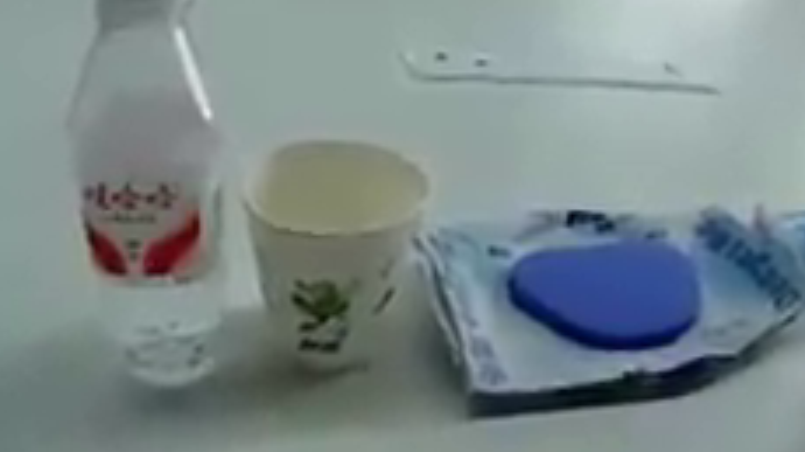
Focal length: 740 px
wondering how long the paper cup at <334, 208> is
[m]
At full length, the paper cup at <334, 208> measures close to 0.089 metres.
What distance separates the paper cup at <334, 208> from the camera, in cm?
Relative to the camera, the paper cup at <334, 208> sits at a depth of 31.0 centimetres.
